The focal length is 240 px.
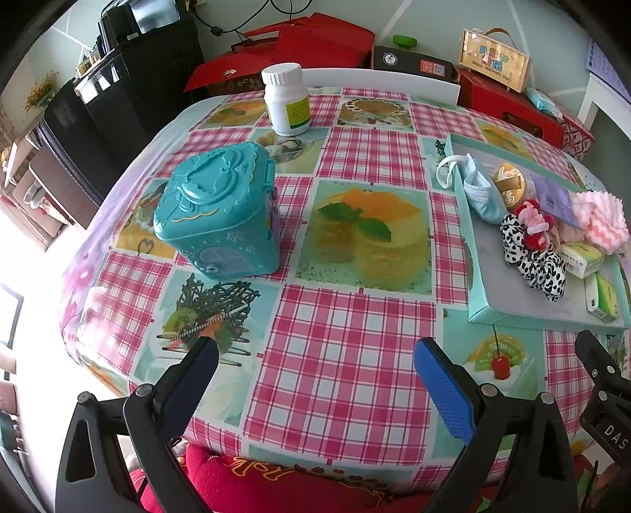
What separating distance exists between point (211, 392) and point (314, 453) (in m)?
0.085

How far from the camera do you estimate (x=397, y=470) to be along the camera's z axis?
11.1 centimetres

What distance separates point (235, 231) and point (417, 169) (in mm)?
219

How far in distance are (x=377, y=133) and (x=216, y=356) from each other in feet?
1.060

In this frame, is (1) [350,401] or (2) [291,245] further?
(2) [291,245]

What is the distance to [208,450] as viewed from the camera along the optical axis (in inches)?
5.20

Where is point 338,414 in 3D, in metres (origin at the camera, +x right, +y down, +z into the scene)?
(0.016, 0.093, 0.138)

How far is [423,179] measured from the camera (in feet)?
0.773

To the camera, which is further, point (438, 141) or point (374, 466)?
point (438, 141)

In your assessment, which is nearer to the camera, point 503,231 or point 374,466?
point 374,466

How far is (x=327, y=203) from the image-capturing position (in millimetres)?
228

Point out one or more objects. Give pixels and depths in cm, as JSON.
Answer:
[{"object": "white pill bottle", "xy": [286, 99], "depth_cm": 24.6}, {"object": "teal plastic box", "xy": [217, 213], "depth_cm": 12.5}]

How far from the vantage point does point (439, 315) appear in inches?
6.54

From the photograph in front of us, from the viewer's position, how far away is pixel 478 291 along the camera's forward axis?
0.142m

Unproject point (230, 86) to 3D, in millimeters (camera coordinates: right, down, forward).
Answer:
(-257, -565, 547)

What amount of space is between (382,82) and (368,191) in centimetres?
36.3

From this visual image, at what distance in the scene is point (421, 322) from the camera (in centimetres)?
16.5

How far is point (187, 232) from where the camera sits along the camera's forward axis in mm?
129
